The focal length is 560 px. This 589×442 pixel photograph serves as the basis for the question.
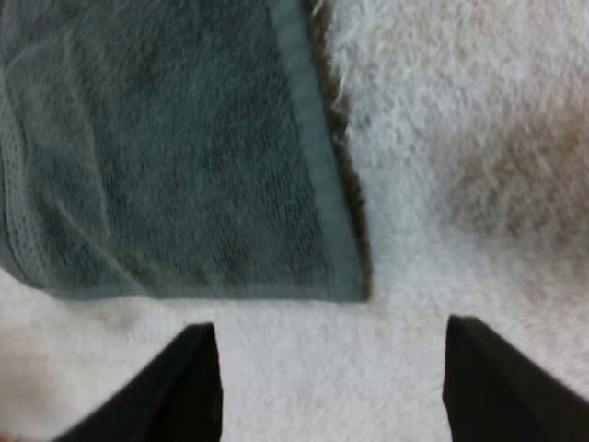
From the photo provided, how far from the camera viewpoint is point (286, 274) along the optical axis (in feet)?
0.764

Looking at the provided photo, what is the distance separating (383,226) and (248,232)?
0.220 feet

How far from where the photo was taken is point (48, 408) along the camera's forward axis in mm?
451

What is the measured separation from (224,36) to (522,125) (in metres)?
0.119

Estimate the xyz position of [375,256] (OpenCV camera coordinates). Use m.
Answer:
(0.027, 0.010, 0.203)

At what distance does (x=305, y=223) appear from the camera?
219mm

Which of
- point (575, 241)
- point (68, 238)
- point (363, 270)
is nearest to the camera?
point (575, 241)

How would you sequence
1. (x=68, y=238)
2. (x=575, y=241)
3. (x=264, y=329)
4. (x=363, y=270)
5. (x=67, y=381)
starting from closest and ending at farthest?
(x=575, y=241) < (x=363, y=270) < (x=264, y=329) < (x=68, y=238) < (x=67, y=381)

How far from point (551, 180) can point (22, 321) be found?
1.317 ft

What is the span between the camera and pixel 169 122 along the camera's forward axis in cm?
25.1

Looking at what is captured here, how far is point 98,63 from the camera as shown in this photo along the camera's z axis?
0.276 m

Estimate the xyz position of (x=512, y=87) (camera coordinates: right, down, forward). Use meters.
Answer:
(0.059, -0.040, 0.158)

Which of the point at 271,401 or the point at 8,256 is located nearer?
the point at 271,401

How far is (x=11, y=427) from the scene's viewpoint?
0.528m

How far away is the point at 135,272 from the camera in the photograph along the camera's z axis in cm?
30.1

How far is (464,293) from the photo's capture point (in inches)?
7.25

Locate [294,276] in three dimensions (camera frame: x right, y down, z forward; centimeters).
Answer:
(-0.3, 1.9, 23.1)

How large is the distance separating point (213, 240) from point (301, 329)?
0.057 metres

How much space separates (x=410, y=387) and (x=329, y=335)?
1.49 inches

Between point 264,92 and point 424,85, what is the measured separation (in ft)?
0.216

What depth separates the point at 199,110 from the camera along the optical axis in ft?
0.778

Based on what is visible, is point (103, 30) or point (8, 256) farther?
point (8, 256)

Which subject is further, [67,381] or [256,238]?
[67,381]
